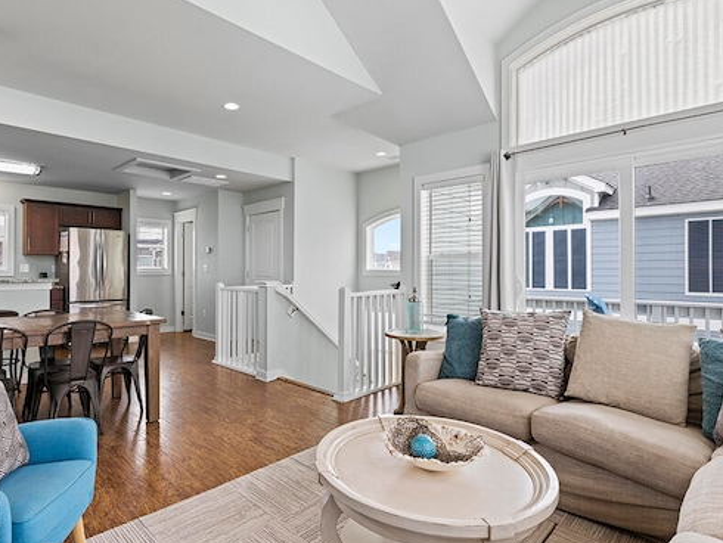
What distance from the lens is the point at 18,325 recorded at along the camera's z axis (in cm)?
297

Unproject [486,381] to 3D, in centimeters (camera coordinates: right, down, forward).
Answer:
(77, 70, 273)

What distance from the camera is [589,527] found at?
208 centimetres

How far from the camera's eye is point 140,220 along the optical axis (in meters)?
7.36

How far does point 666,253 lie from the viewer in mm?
3228

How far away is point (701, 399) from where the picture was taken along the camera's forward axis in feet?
7.45

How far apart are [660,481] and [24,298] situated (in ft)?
17.9

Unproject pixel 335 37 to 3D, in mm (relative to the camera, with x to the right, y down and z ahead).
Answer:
(-227, -1847, 3444)

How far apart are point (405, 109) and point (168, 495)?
362cm

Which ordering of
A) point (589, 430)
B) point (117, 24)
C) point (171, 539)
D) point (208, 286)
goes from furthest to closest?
point (208, 286)
point (117, 24)
point (589, 430)
point (171, 539)

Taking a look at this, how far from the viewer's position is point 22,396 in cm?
362

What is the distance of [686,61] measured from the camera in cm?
315

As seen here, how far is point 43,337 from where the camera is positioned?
2.75 metres

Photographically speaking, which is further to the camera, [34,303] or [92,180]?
[92,180]

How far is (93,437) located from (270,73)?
288cm

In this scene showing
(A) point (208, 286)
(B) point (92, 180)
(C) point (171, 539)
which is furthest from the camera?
(A) point (208, 286)

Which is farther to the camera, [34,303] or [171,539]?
[34,303]

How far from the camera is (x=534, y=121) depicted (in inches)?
153

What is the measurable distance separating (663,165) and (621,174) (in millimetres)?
241

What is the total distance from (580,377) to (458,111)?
8.44ft

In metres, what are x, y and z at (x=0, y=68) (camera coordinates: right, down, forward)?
(-2.77, -1.55, 3.06)

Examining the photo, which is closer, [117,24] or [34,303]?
[117,24]

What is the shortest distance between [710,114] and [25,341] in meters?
4.74
